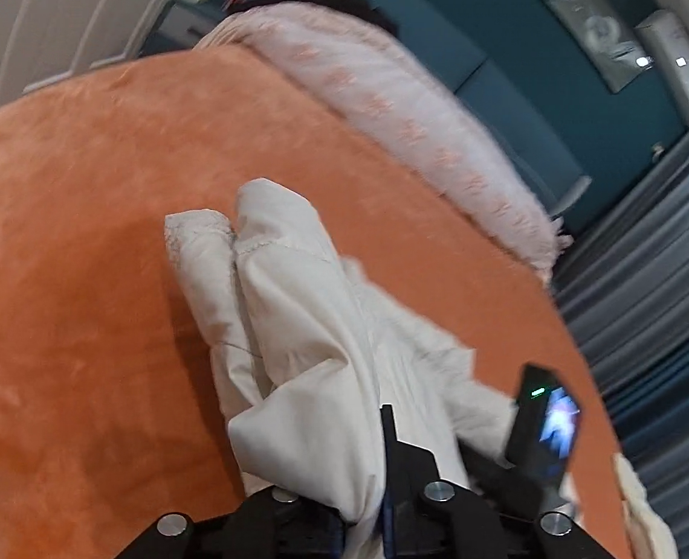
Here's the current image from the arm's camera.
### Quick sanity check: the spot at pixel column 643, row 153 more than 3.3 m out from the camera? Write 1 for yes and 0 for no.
0

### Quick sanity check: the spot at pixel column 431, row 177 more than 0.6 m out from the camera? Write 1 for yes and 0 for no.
1

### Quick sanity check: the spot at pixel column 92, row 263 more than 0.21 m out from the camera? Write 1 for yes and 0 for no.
1

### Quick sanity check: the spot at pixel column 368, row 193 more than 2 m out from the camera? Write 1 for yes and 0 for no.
0

